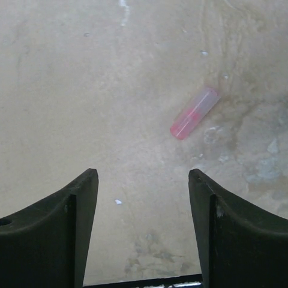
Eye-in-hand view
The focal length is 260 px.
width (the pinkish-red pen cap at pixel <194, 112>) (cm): 1.3
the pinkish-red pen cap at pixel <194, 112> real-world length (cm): 4.3
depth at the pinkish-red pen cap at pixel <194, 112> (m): 0.175
